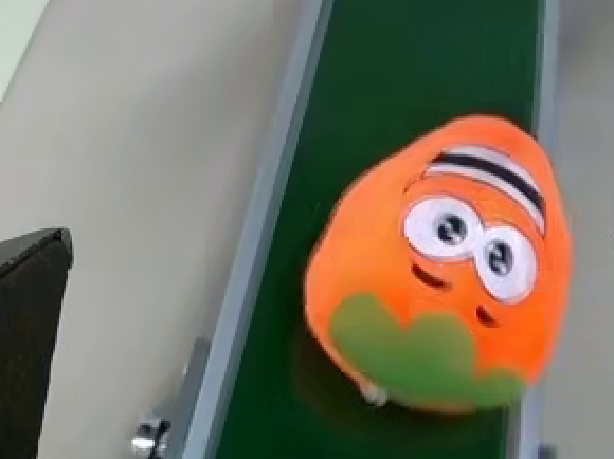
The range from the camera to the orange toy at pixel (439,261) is 19.6 centimetres.
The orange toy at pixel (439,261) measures 6.6 centimetres across.
